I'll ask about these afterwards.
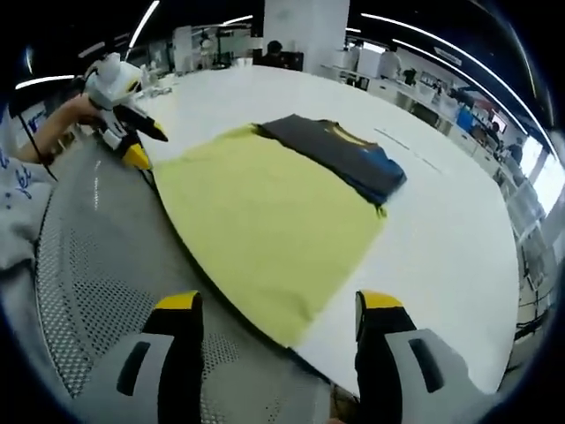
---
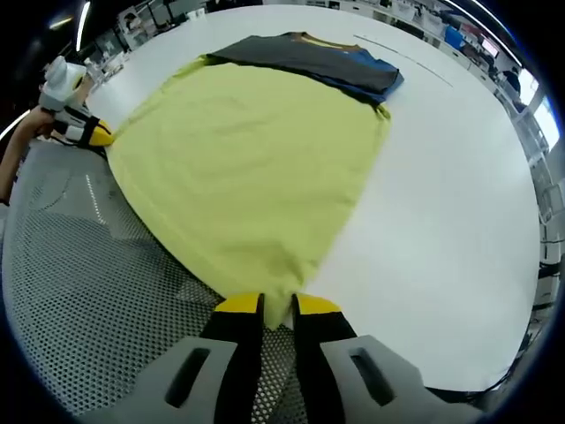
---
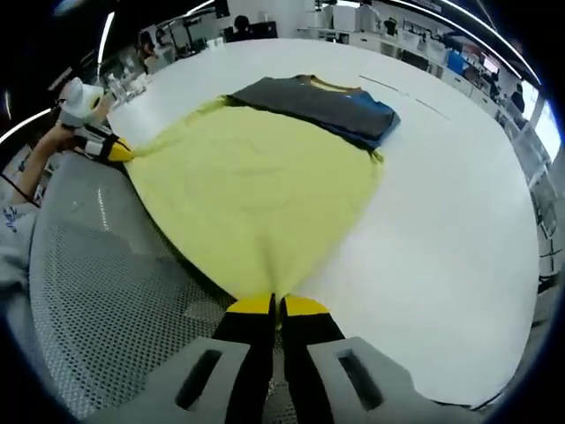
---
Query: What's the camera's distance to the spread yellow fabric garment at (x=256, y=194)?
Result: 19.3 cm
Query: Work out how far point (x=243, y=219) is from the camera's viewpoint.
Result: 17.8 cm
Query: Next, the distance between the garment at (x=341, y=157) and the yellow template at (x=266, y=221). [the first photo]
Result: 20.9 cm
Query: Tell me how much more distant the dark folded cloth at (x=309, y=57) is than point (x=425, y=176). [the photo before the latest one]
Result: 7.5 cm
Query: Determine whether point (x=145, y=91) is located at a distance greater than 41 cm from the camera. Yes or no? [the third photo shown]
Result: yes
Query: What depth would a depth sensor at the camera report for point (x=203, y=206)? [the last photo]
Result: 19.1 cm
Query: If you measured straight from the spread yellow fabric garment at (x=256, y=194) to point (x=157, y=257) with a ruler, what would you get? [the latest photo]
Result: 14.3 cm
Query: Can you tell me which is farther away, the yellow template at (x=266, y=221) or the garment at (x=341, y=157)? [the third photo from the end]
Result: the garment
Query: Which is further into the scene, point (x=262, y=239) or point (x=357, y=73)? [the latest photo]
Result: point (x=357, y=73)
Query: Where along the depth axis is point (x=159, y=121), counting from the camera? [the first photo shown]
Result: 47.0 cm
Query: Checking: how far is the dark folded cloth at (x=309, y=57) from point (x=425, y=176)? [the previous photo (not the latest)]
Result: 24.1 cm
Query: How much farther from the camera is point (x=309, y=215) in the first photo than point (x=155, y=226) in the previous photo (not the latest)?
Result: 10.9 cm
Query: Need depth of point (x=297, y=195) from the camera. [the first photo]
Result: 27.6 cm
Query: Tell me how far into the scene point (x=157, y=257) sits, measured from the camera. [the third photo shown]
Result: 18.7 cm
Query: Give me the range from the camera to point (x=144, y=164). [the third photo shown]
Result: 24.8 cm
